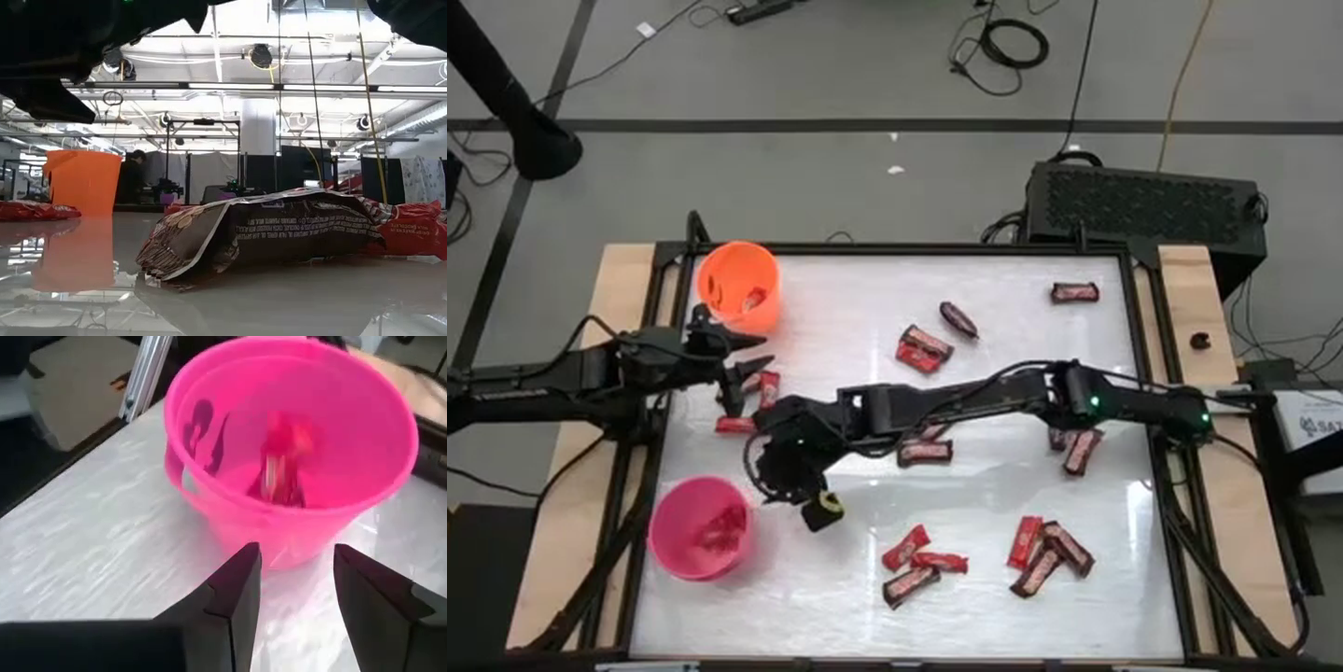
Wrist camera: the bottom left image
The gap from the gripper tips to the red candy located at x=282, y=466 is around 6 inches.
